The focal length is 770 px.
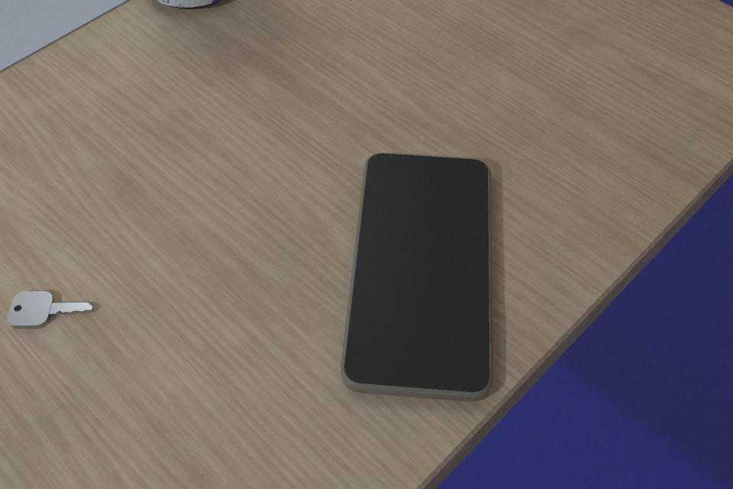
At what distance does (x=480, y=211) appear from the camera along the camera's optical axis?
0.438 meters

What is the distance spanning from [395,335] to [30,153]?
0.845 ft

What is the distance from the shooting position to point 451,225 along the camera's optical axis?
1.416 feet

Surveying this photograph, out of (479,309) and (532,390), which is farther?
(532,390)

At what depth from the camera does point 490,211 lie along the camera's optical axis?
439 mm

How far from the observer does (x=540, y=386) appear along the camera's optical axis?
119.4 cm

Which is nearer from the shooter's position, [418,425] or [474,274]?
[418,425]

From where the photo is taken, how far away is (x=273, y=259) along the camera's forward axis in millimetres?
428

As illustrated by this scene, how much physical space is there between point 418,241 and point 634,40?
0.240 metres

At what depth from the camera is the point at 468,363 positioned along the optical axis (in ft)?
1.251

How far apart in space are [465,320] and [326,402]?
3.23 inches

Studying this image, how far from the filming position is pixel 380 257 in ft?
1.375

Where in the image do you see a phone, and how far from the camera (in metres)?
[421,280], 0.410 metres

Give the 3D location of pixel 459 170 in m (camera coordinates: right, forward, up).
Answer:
(0.055, 0.456, 0.043)

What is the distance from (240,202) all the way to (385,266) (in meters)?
0.098

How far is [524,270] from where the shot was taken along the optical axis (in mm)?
424

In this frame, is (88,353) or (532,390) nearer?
(88,353)

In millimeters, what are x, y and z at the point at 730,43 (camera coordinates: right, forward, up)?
(253, 537, 139)
